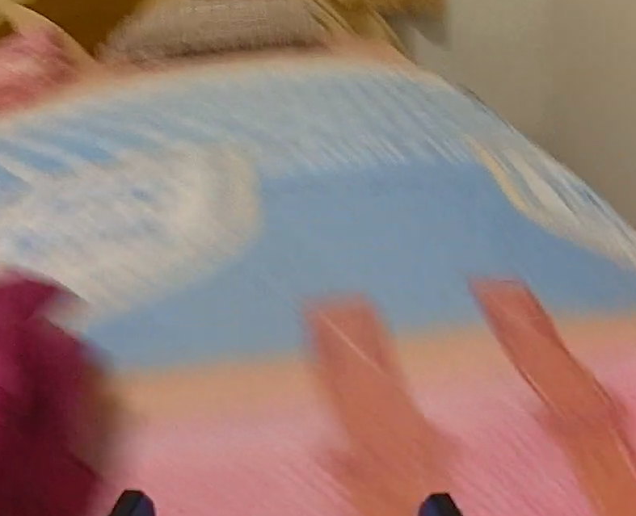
please estimate depth for the spot at pixel (191, 494)
Give it in cm. 21.6
Which of the two, the spot at pixel (134, 124) or the spot at pixel (232, 447), is further from the camera? spot at pixel (134, 124)
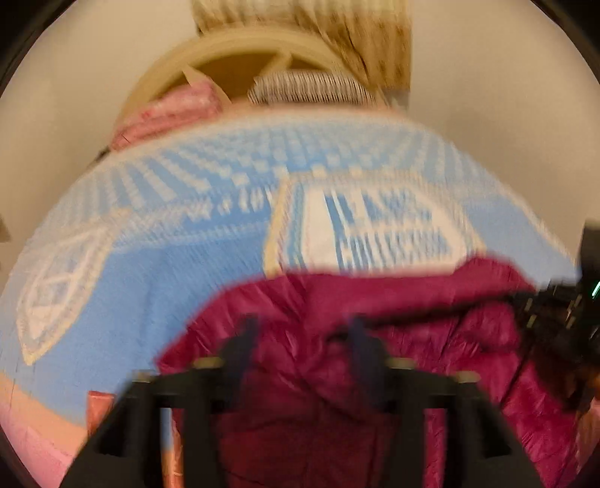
please estimate depth for the spot at pixel (312, 84)
Give it in cm. 91.7
Which of the two, the spot at pixel (303, 158) or the spot at pixel (470, 417), is further from the camera? spot at pixel (303, 158)
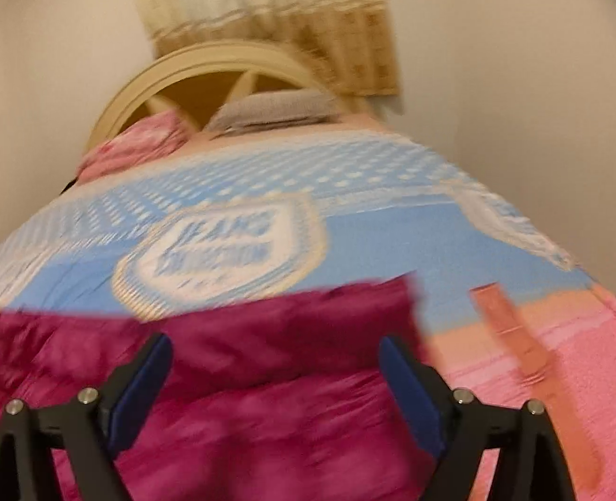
please estimate depth for the spot at pixel (244, 272)
Give it in cm. 38.0
